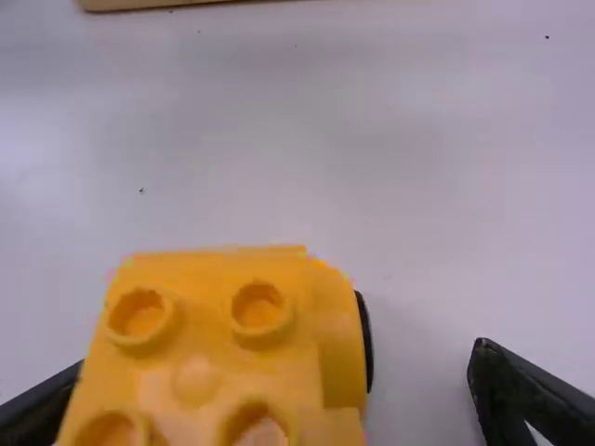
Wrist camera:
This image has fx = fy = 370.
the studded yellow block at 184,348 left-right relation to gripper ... left
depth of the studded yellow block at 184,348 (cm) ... 6.6
